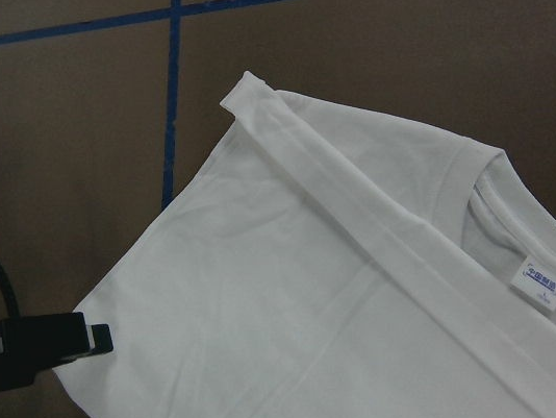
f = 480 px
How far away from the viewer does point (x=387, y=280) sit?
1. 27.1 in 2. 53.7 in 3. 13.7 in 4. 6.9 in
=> 3. 13.7 in
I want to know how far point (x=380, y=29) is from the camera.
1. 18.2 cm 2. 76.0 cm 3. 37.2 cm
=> 3. 37.2 cm
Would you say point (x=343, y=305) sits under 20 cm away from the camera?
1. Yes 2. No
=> 2. No
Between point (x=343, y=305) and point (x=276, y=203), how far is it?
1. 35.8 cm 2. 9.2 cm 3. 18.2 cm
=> 2. 9.2 cm
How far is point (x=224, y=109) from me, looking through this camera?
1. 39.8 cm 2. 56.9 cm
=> 1. 39.8 cm
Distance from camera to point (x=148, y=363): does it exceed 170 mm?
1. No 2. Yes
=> 2. Yes
